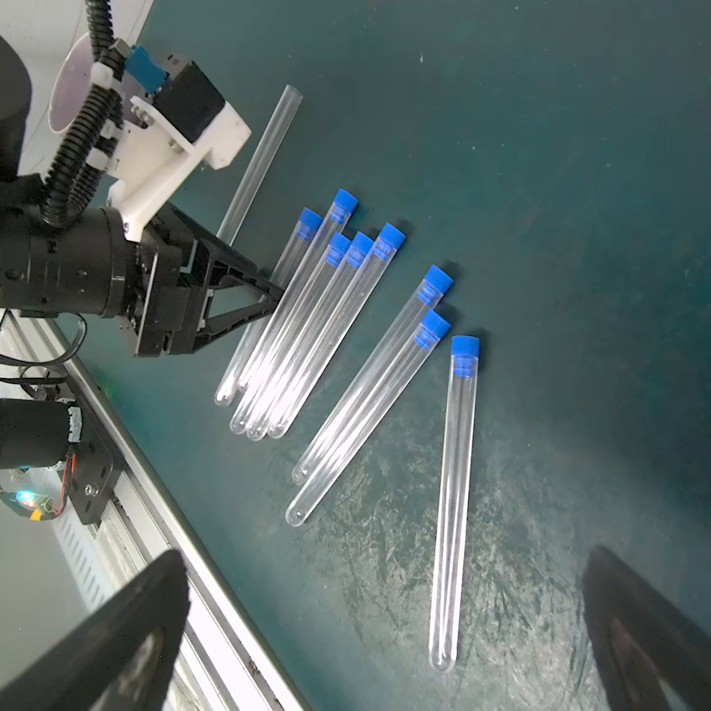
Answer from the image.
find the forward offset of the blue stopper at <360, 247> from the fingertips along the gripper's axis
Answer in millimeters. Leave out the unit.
212
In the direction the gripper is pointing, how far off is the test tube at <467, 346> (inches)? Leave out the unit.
5.3
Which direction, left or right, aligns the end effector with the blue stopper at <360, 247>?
left
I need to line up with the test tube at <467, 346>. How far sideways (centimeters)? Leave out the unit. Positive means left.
-4.7
